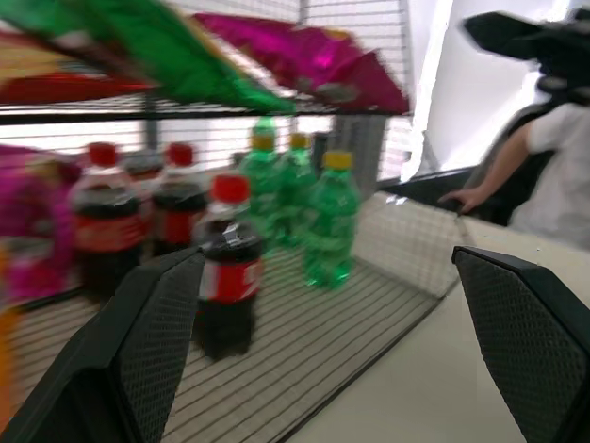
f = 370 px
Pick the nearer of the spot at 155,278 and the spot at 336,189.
the spot at 155,278
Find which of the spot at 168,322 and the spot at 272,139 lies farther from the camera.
the spot at 272,139
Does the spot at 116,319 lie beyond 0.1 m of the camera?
no
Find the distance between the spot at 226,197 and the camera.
0.287 m
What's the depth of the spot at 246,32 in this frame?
0.295 m
